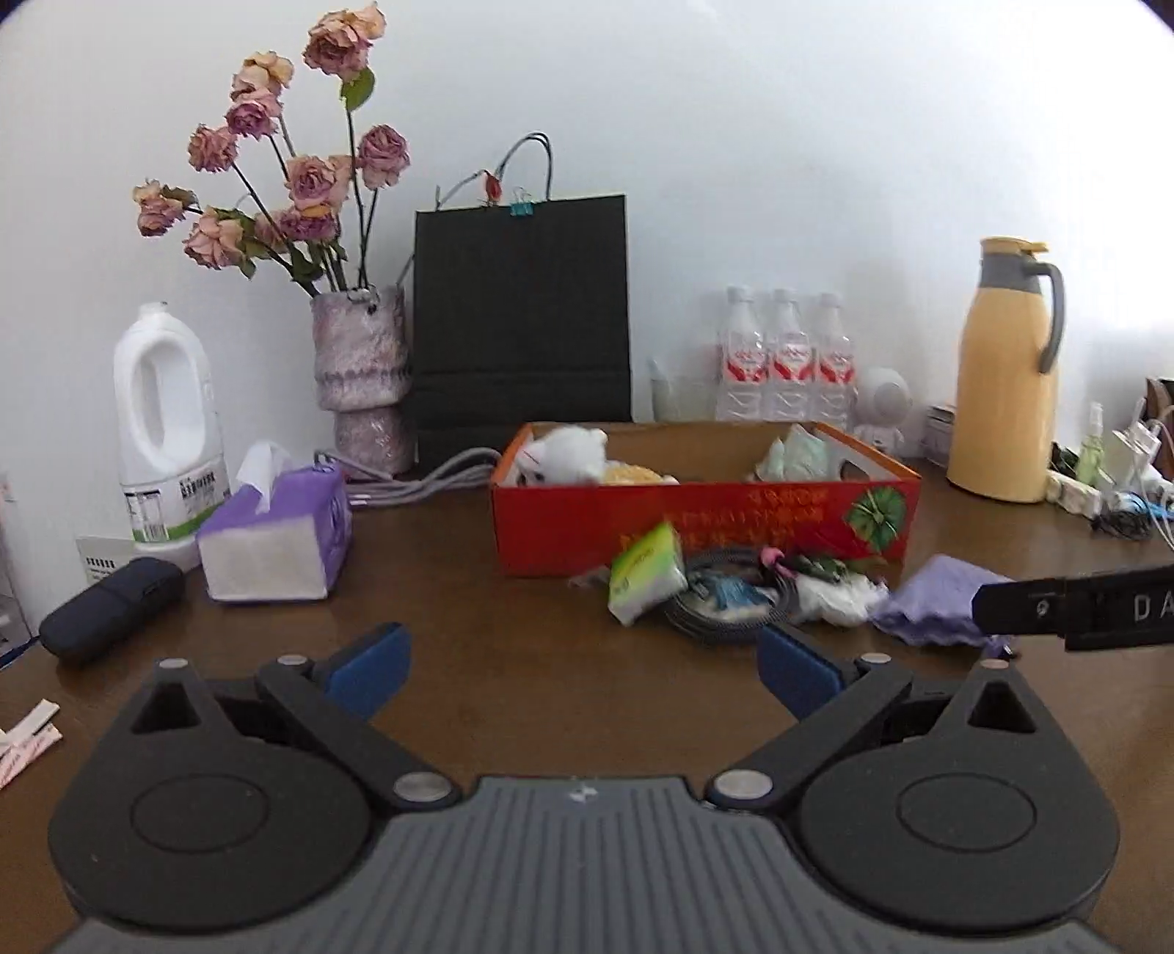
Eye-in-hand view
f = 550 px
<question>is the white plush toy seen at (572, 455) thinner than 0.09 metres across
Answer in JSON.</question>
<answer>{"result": true}</answer>
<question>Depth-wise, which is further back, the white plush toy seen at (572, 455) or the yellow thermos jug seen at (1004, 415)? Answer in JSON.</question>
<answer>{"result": "yellow thermos jug"}</answer>
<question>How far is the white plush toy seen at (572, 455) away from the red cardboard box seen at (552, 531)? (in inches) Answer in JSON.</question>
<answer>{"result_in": 2.2}</answer>
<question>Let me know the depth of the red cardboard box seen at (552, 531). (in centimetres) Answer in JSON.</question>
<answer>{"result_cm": 37.8}</answer>
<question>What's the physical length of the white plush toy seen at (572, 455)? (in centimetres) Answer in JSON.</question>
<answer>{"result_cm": 6.0}</answer>
